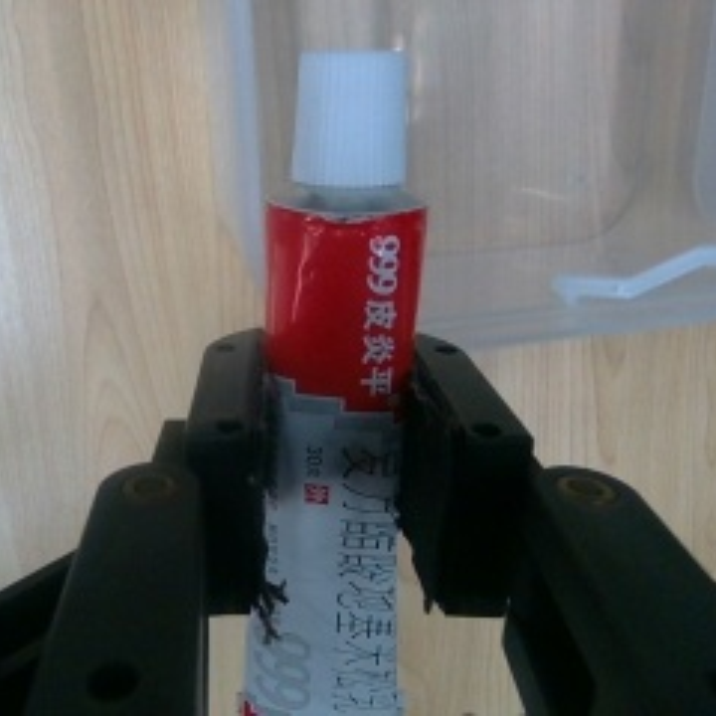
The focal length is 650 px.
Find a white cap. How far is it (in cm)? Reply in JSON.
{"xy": [350, 93], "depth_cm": 8.2}
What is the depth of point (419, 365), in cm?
9.5
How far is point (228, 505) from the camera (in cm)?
7.8
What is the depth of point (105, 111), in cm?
22.6
